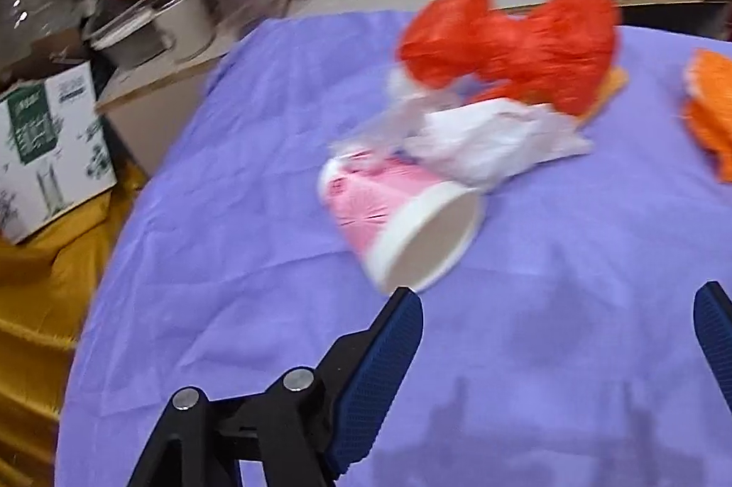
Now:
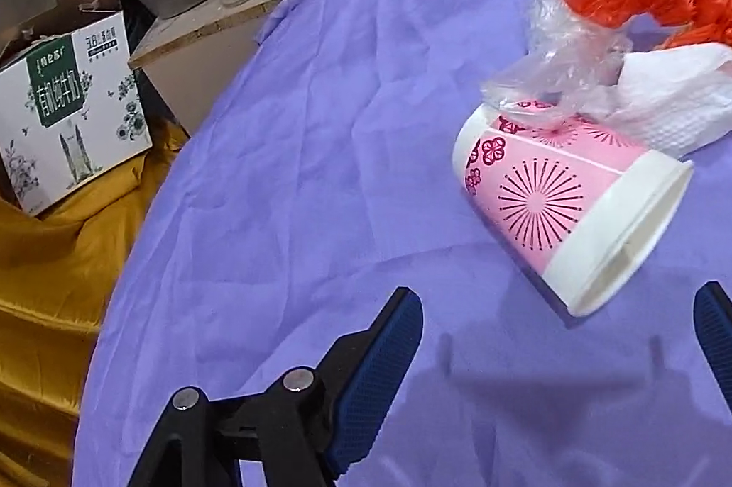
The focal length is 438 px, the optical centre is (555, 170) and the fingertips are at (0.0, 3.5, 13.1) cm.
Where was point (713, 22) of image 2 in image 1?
[511, 78]
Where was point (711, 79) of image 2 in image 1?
[496, 126]
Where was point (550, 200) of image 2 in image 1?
[367, 221]
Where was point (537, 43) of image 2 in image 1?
[389, 104]
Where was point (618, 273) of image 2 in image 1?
[418, 279]
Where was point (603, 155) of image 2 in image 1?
[406, 187]
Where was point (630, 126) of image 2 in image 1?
[444, 164]
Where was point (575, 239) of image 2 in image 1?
[379, 246]
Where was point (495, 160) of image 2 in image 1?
[339, 193]
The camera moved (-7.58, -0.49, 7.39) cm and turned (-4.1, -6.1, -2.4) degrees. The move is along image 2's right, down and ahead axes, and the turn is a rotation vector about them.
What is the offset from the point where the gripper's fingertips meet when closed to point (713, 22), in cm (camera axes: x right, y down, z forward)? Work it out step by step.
Same point in image 1: (511, 78)
Lens distortion: too large to triangulate
Depth ≈ 21.2 cm
Right of the camera ≈ 8.4 cm
Down from the camera ≈ -7.9 cm
From the fingertips = (right, down, depth) - fingertips = (8.4, -7.9, 21.2) - (0.0, 3.5, 13.1) = (8.4, -11.4, 8.1) cm
Is that point where the fingertips would close? no
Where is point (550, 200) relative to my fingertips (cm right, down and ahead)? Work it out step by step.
Same point in image 1: (367, 221)
Lens distortion: too large to triangulate
Depth ≈ 15.7 cm
Right of the camera = (x - centre x) · depth / focal length = (550 - 555) · 15.7 / 438 = -0.2 cm
Down from the camera = (y - centre y) · depth / focal length = (200 - 170) · 15.7 / 438 = 1.1 cm
From the fingertips = (right, down, depth) - fingertips = (-0.2, 1.1, 15.7) - (0.0, 3.5, 13.1) = (-0.2, -2.4, 2.6) cm
Is that point where the fingertips would close? no
